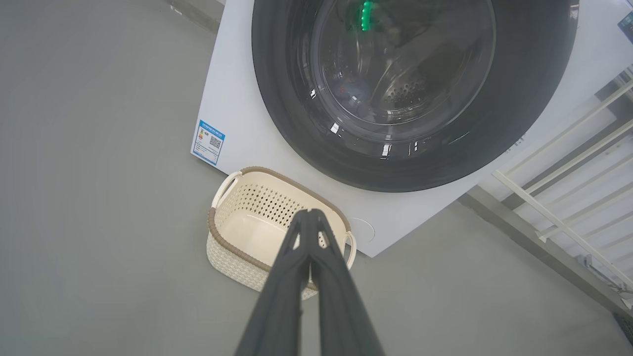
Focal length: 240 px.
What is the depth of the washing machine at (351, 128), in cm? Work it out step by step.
Actual size ≈ 67.6 cm
Opposite edges: (195, 128), (555, 128)
Apparent size = 555 − 195 = 360 px
Distance from the camera = focal length × actual size ÷ apparent size = 240 × 67.6 ÷ 360 = 45.1 cm
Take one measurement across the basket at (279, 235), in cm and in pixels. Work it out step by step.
Actual size ≈ 22.5 cm
Opposite edges: (252, 288), (305, 188)
Apparent size = √((305 − 252)² + (288 − 188)²) = 113 px
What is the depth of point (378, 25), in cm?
39.0
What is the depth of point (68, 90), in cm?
54.0
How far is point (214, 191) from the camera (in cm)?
57.5
